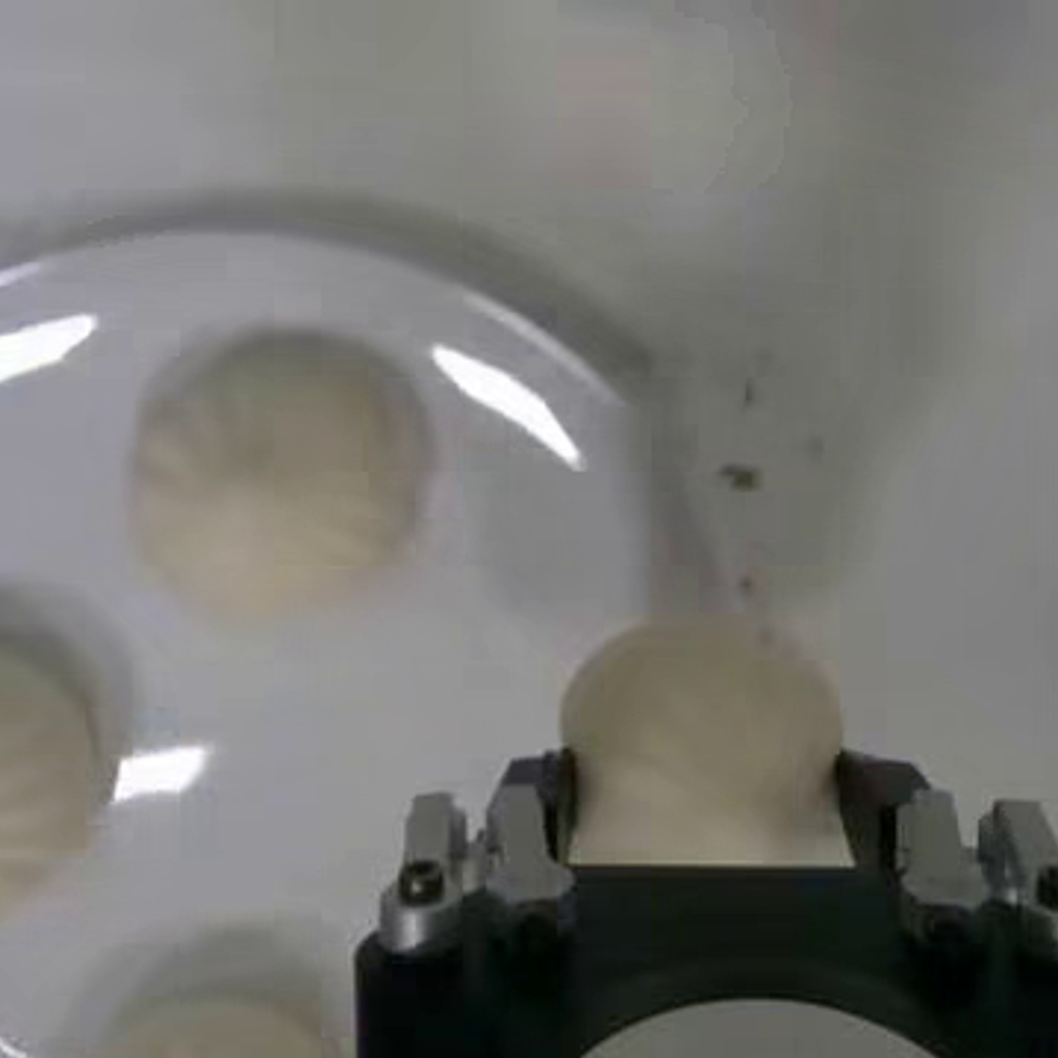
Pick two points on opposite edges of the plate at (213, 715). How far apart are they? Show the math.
True size ≈ 25.9 cm
Opposite edges: (213, 231), (213, 988)
Size in pixels = 988 - 231 = 757 px
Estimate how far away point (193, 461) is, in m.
0.320
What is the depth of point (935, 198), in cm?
41.2
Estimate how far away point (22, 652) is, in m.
0.309
